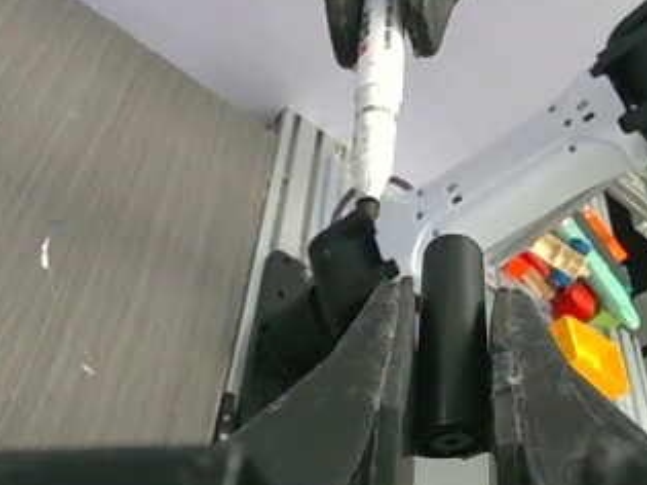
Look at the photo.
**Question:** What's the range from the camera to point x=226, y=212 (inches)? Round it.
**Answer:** 31

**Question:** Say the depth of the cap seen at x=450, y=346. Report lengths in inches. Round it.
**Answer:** 5

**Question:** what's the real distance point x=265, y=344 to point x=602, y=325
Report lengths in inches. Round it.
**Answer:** 22

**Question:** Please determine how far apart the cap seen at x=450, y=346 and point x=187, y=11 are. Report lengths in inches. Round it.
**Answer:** 31

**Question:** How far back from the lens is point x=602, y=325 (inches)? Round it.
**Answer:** 44

